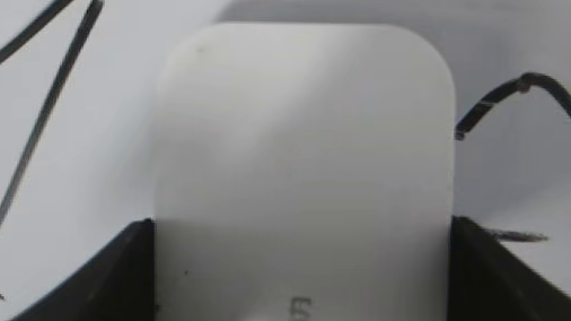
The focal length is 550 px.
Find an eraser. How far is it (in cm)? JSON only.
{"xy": [301, 149], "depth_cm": 11.3}
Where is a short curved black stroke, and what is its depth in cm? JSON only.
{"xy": [561, 95], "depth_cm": 14.8}
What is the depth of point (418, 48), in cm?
11.2
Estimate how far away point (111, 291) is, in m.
0.089
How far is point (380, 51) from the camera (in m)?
0.113
